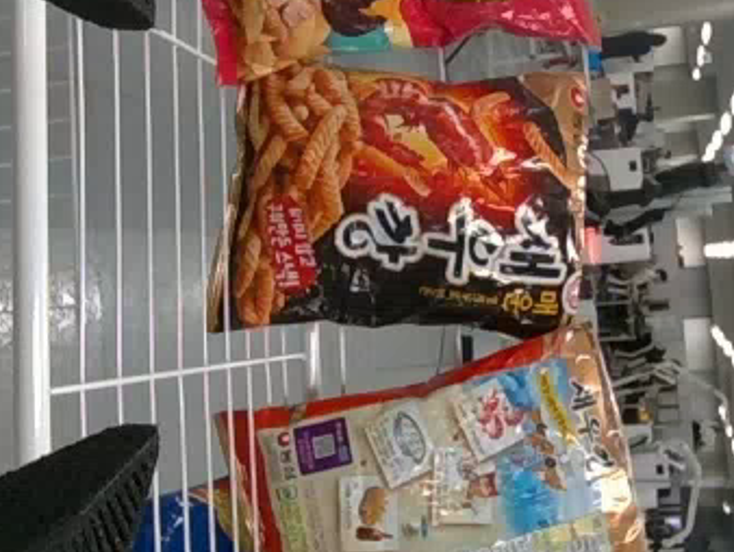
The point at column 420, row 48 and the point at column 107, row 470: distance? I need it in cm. 39.3cm
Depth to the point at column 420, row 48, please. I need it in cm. 50.0cm
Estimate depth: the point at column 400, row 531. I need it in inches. 18.3in
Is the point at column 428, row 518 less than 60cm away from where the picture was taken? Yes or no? yes
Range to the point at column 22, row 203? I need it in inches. 12.8in
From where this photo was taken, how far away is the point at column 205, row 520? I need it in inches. 19.8in
